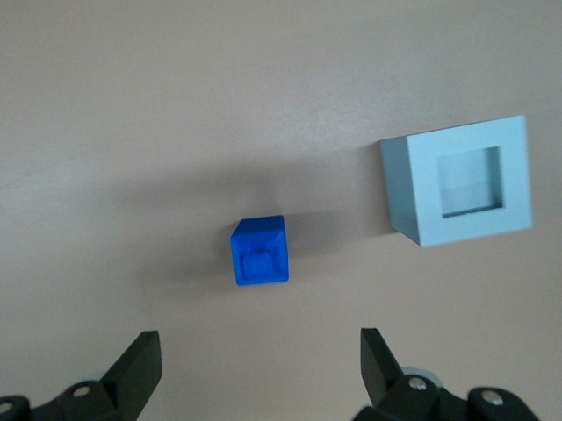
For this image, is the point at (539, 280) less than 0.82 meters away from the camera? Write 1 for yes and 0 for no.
1
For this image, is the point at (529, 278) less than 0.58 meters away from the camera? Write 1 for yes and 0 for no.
1
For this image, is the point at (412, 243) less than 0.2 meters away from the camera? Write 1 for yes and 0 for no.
0
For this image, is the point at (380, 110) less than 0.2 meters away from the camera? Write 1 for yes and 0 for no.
0
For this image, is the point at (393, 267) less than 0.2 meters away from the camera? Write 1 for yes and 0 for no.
0
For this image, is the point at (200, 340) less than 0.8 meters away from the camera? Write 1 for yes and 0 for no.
1
